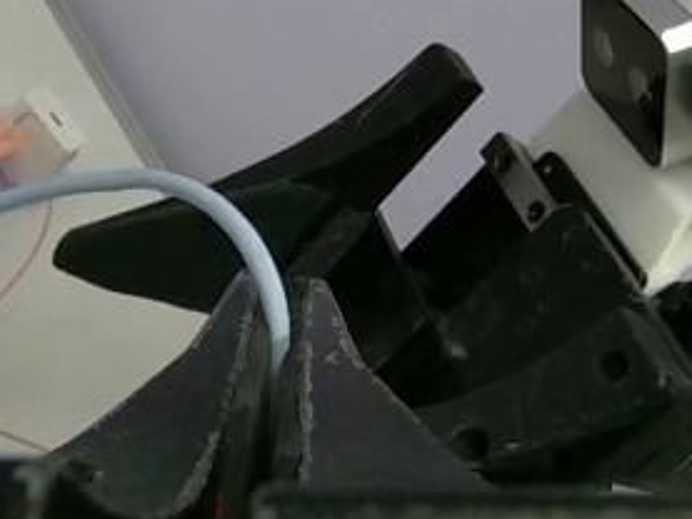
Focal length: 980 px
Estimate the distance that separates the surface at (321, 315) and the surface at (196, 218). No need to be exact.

~0.14 m

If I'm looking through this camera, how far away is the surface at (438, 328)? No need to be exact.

~0.26 m

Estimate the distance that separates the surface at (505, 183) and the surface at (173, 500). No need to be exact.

~0.21 m

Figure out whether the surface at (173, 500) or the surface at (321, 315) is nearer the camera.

the surface at (173, 500)

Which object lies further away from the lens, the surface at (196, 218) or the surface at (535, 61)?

the surface at (535, 61)

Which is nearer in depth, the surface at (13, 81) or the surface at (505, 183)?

the surface at (505, 183)

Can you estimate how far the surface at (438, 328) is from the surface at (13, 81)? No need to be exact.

~0.68 m

